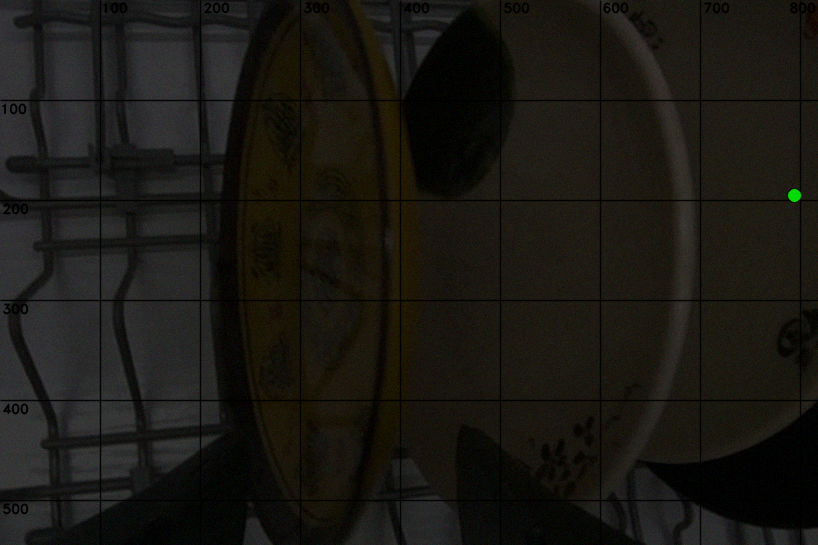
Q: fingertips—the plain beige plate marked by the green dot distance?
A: Around 13 cm, I'd say.
